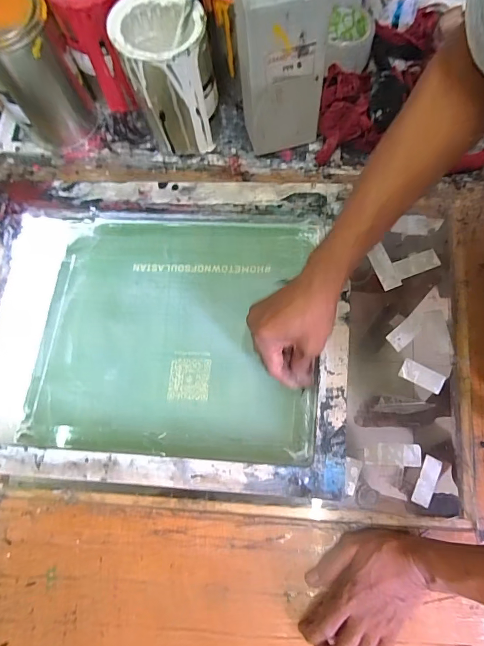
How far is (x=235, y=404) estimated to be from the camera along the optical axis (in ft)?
1.474

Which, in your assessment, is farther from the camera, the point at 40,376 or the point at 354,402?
the point at 354,402

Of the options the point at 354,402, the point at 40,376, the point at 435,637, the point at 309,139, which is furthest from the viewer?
the point at 354,402

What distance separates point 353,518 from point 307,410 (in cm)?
14.3

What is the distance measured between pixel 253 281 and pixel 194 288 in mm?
74

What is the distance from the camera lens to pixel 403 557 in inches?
14.52

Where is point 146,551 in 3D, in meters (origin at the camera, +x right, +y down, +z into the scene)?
(-0.106, 0.265, 0.434)

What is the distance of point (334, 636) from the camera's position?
0.360 m

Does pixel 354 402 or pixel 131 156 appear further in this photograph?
pixel 354 402

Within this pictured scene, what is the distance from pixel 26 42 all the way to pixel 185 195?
22.9 cm

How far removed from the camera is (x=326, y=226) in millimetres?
483

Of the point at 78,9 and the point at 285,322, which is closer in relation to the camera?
the point at 285,322

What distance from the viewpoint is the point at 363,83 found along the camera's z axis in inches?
23.08

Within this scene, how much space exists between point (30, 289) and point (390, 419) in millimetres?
995

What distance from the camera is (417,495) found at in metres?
0.426

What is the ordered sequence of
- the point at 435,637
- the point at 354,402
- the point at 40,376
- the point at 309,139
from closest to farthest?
the point at 435,637 → the point at 40,376 → the point at 309,139 → the point at 354,402

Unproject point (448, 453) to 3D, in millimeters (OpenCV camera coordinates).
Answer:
(617, 392, 1053)

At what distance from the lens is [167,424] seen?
45.7cm

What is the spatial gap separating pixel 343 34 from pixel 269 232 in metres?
0.385

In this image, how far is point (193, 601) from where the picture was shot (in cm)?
41.0

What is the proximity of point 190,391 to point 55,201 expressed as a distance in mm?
298

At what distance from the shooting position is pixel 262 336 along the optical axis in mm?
380

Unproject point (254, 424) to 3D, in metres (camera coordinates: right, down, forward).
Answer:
(0.018, 0.120, 0.437)
